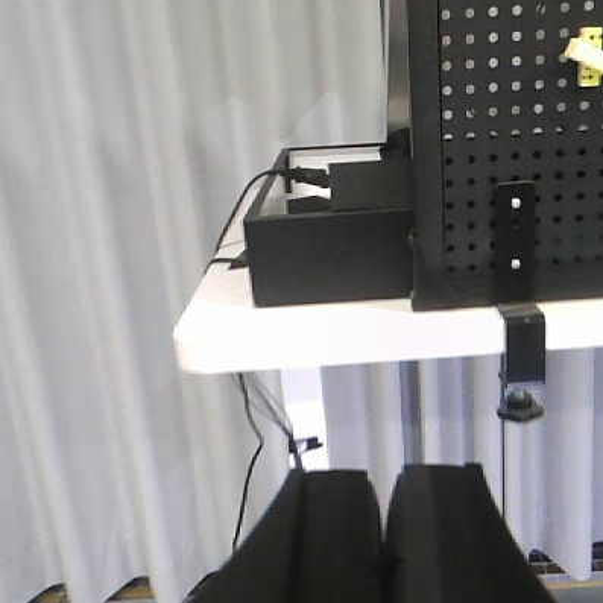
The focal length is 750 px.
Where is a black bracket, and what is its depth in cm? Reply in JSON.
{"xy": [524, 360], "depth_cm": 55.8}
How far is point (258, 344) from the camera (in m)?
0.561
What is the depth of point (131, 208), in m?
1.271
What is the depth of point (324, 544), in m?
0.098
